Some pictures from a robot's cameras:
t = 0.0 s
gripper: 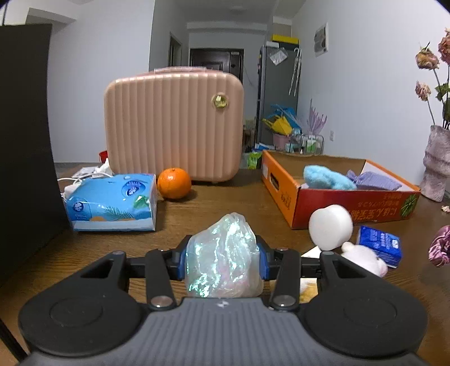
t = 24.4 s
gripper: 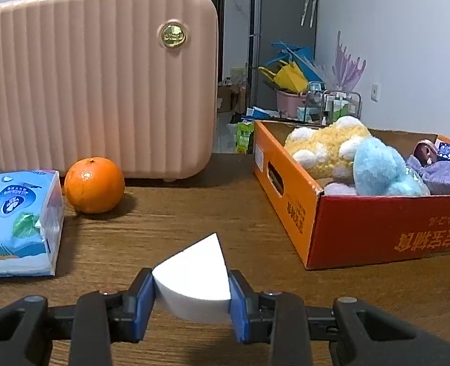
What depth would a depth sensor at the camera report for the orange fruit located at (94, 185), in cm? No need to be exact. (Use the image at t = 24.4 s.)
32 centimeters.
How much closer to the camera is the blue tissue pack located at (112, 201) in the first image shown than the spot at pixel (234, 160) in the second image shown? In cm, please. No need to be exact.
24 centimeters.
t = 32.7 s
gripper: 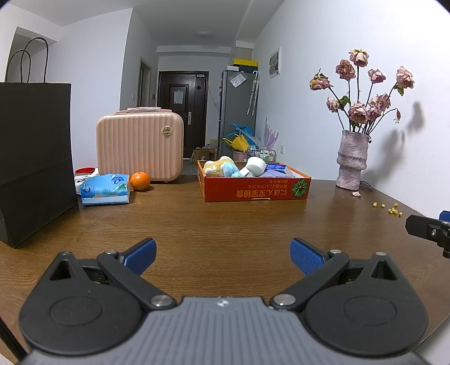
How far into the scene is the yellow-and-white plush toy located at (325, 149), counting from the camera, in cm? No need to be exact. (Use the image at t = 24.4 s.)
34 centimeters.
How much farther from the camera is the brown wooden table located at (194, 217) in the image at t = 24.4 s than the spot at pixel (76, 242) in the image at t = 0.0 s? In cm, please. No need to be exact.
10 centimeters.
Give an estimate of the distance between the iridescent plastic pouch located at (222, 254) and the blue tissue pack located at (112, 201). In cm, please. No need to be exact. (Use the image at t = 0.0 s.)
21 centimeters.
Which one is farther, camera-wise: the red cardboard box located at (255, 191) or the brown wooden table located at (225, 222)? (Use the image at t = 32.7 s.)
The red cardboard box.
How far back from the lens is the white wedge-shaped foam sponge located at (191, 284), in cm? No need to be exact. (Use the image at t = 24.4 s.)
14 centimeters.
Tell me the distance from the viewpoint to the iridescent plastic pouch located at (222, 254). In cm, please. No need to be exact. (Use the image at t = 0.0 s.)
12 centimeters.
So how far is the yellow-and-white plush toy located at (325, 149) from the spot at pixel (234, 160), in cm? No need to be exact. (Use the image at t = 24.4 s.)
19 centimeters.
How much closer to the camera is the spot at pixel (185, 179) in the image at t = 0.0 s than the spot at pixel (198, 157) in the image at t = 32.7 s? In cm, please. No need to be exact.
400 centimeters.
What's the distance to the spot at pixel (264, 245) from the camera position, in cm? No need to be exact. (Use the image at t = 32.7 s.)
37 centimeters.
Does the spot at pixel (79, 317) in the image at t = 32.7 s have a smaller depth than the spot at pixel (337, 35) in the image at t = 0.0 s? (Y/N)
Y.
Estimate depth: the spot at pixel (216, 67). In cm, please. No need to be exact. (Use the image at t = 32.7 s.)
433 centimeters.
